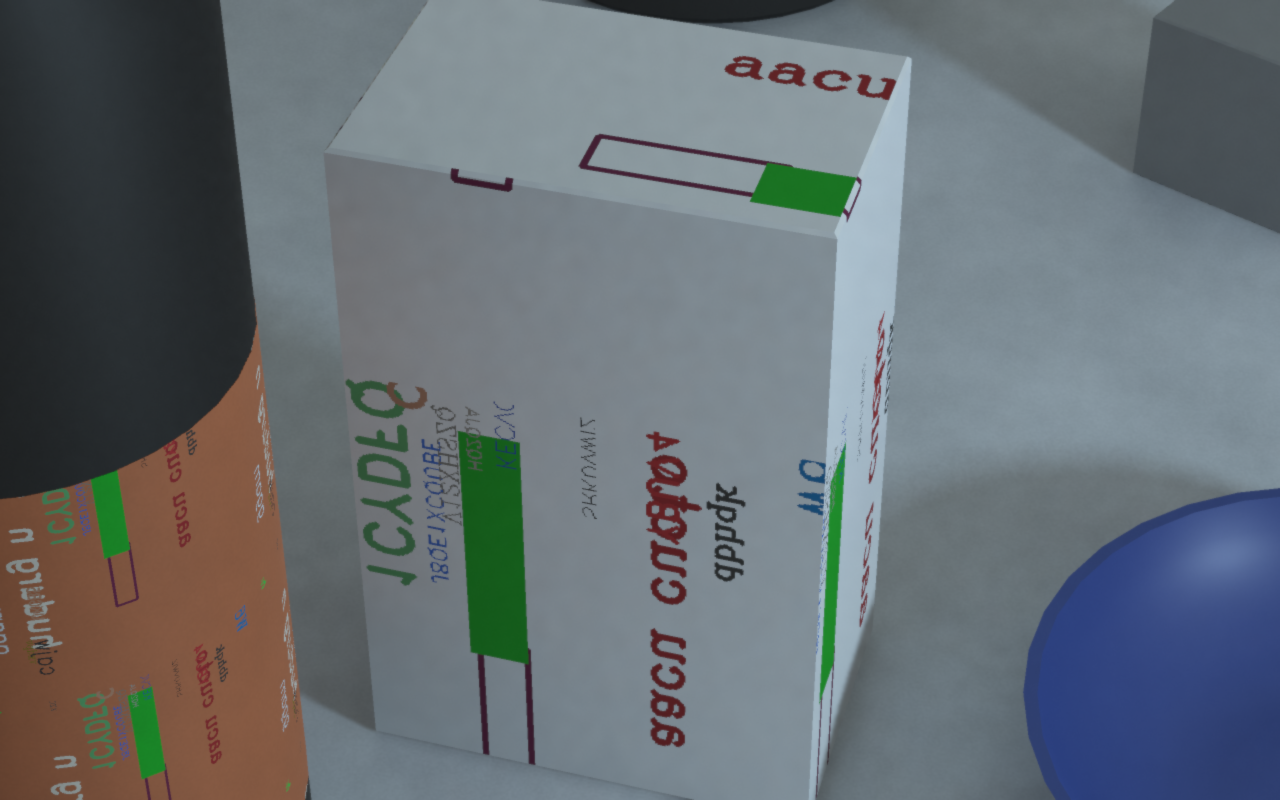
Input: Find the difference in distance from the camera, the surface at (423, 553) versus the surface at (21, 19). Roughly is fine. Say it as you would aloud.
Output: Eighteen centimetres.
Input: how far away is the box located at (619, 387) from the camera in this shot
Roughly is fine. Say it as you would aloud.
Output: Fifty-four centimetres.
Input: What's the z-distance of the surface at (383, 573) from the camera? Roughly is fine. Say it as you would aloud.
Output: Fifty-nine centimetres.
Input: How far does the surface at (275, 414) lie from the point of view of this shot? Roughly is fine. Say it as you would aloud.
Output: Seventy-one centimetres.
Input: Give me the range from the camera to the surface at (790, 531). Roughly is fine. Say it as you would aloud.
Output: Fifty-five centimetres.
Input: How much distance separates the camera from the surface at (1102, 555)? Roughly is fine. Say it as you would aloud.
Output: Sixty-two centimetres.
